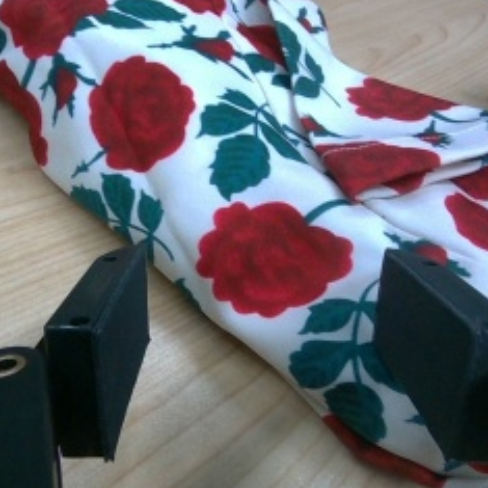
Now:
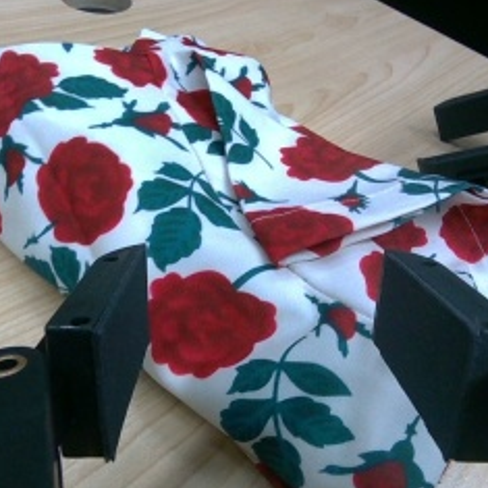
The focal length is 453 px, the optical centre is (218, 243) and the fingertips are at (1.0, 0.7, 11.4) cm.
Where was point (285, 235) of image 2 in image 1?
[364, 167]
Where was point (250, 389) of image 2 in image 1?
[325, 330]
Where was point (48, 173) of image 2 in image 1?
[102, 95]
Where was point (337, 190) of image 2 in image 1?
[413, 128]
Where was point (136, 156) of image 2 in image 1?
[198, 79]
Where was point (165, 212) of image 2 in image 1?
[230, 138]
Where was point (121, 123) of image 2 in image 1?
[181, 46]
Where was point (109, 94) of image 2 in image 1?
[167, 17]
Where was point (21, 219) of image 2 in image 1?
[70, 145]
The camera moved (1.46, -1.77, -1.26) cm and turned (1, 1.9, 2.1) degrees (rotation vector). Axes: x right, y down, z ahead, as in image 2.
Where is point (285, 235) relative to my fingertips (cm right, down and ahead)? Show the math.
In image 1: (364, 167)
Lens distortion: small
With the camera's turn undone = (364, 167) rotated by (-1, -1.9, -2.1) degrees = (345, 171)
Parallax in y = 171 - 235 = -64 px
Pixels from centre = 171 - 243 = -72 px
Depth = (focal length · move down - pixels from centre · move ahead) / parallax = (453 · (-1.77) - (-72) · (-1.26)) / (-64) = (-801.81 - 90.72) / (-64) = -892.53 / (-64) = 13.9 cm
Right of the camera = (x - centre x) · depth / focal length = (285 - 218) · 13.9 / 453 = 2.1 cm
Down from the camera = (y - centre y) · depth / focal length = (235 - 243) · 13.9 / 453 = -0.2 cm
From the fingertips = (right, down, depth) - fingertips = (2.1, -0.2, 13.9) - (1.0, 0.7, 11.4) = (1.1, -0.9, 2.5) cm
Would closing now pinch that exact spot? no
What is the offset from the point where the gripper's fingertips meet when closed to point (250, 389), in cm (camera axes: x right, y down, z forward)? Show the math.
In image 1: (325, 330)
Lens distortion: small
With the camera's turn undone = (325, 330) rotated by (-1, -1.9, -2.1) degrees = (313, 334)
Parallax in x = 313 - 250 = 63 px
Pixels from centre = 313 - 218 = 95 px
Depth = (focal length · move right - pixels from centre · move ahead) / parallax = (453 · 1.46 - 95 · (-1.26)) / 63 = (661.38 - (-119.7)) / 63 = 781.08 / 63 = 12.4 cm
Right of the camera = (x - centre x) · depth / focal length = (250 - 218) · 12.4 / 453 = 0.9 cm
Down from the camera = (y - centre y) · depth / focal length = (389 - 243) · 12.4 / 453 = 4.0 cm
From the fingertips = (right, down, depth) - fingertips = (0.9, 4.0, 12.4) - (1.0, 0.7, 11.4) = (-0.1, 3.3, 1.0) cm
Would closing now pinch that exact spot? no
